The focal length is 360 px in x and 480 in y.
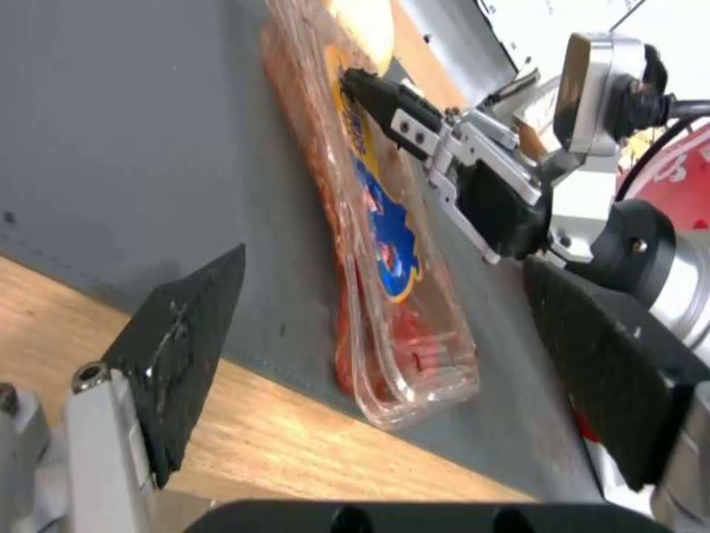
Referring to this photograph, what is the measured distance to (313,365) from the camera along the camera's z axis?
0.531 feet

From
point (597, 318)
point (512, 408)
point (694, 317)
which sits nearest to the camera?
point (597, 318)

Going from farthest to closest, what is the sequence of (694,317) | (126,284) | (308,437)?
1. (694,317)
2. (308,437)
3. (126,284)

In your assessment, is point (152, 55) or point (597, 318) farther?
point (152, 55)

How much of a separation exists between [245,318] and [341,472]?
0.06 m

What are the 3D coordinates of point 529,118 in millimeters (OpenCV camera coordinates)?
(969, -621, 1987)

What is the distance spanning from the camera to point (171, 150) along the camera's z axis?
14.8 centimetres

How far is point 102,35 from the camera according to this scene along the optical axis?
14.3 centimetres

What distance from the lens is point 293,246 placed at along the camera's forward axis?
0.18m

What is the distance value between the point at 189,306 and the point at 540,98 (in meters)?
2.25

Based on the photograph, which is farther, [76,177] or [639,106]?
[639,106]

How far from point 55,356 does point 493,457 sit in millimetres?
256

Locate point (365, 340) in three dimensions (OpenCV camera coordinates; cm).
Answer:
(0.5, 2.5, 16.2)

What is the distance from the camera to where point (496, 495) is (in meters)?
0.24

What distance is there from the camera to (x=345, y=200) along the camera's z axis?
0.575 ft

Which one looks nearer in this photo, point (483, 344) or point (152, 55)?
point (152, 55)

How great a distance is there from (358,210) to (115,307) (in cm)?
10.6

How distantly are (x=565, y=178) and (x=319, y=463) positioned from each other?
0.16 meters

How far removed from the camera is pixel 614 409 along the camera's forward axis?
0.271ft

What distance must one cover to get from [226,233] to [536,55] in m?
3.45

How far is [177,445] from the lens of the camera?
3.32 inches

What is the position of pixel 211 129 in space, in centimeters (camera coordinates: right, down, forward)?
(-6.8, -4.9, 17.0)

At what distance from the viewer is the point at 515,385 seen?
0.34 m
